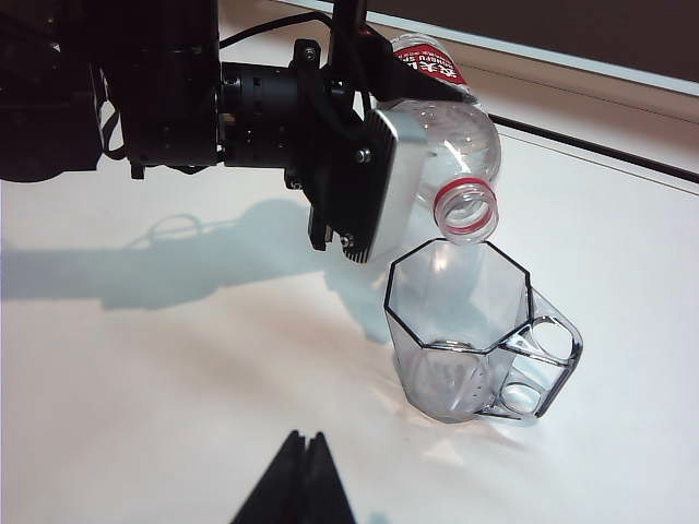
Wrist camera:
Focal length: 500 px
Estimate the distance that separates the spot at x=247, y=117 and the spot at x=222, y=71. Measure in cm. Just about 2.6 centimetres.
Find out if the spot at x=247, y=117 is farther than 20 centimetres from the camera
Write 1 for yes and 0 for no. 1
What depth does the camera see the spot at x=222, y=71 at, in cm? Depth: 26.0 centimetres.
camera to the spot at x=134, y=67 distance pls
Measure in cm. Estimated at 23.6 centimetres.
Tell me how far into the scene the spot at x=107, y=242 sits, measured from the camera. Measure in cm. It's about 47.0 centimetres away.
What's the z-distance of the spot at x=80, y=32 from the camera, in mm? Maybe 230 millimetres.
